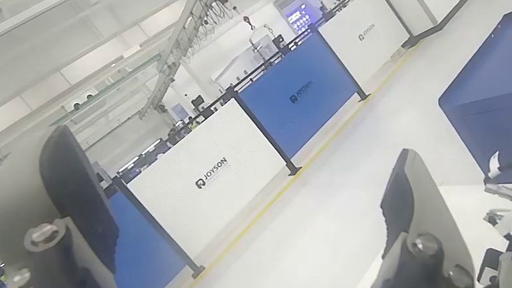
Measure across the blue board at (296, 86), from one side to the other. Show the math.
Physical size ≈ 77.8 cm
Opposite edges: (277, 63), (325, 122)
Size in pixels = √((325 - 277)² + (122 - 63)²) = 76 px
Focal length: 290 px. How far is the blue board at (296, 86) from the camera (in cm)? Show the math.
Distance = focal length × physical size / size in pixels = 290 × 77.8 / 76 = 296.9 cm
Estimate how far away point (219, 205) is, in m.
2.64
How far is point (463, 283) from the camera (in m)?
0.07
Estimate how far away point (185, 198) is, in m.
2.58
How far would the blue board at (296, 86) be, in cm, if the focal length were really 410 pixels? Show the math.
Distance = focal length × physical size / size in pixels = 410 × 77.8 / 76 = 419.7 cm
